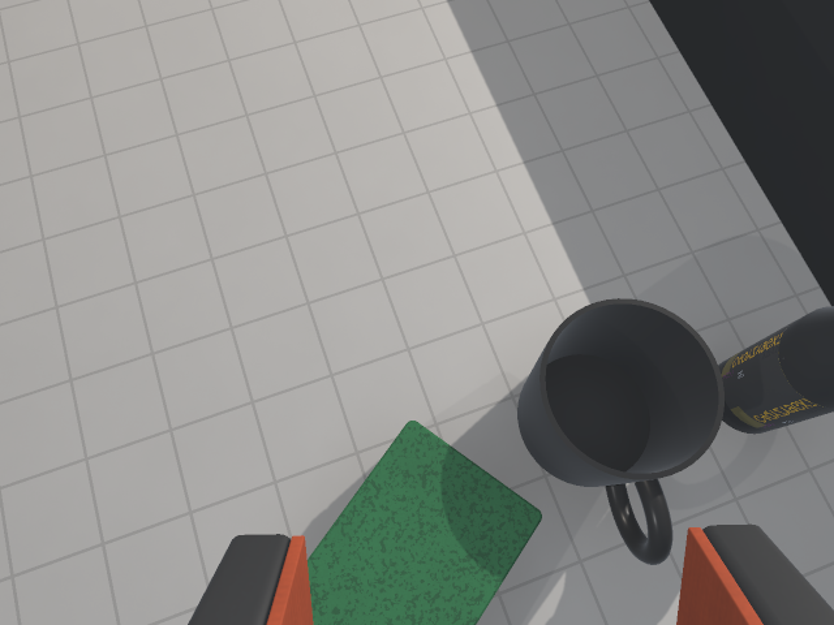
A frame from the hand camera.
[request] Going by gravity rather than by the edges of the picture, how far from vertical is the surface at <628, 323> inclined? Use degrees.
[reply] 2
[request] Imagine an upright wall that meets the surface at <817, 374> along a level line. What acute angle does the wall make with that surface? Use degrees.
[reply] 19
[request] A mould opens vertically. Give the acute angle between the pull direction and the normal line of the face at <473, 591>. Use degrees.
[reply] 0
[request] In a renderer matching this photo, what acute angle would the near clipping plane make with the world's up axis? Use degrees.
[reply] 71
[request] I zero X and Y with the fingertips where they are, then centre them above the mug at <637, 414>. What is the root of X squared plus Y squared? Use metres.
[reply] 0.107
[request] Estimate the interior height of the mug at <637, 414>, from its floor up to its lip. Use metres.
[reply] 0.074
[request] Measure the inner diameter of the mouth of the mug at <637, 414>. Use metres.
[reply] 0.074
